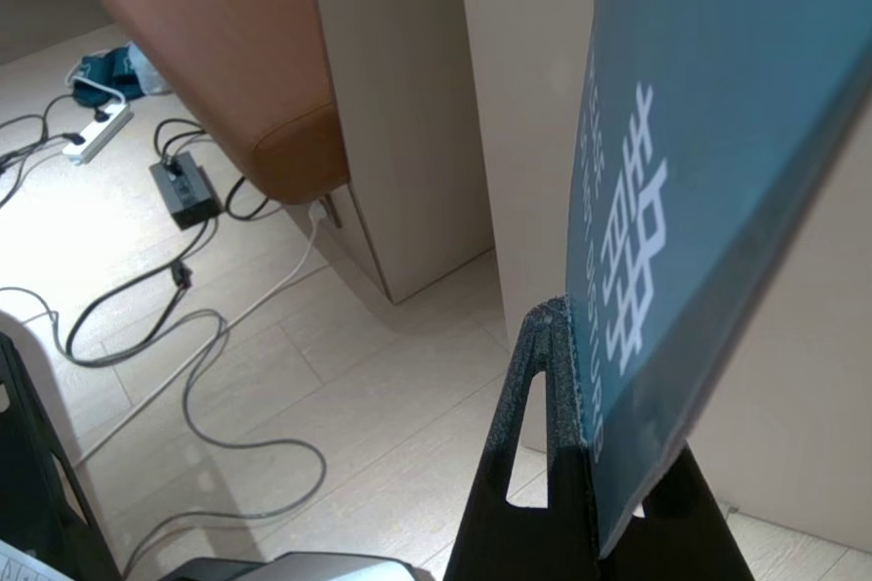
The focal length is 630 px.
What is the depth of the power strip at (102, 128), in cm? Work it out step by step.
Actual size ~ 21.5 cm
Opposite edges: (71, 160), (126, 104)
Apparent size = sqrt((126 - 71)**2 + (160 - 104)**2) = 78 px
Distance from the camera = focal length * actual size / apparent size = 630 * 21.5 / 78 = 173.7 cm
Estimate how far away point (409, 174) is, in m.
1.076
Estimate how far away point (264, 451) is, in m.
1.099
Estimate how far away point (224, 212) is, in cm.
144.7
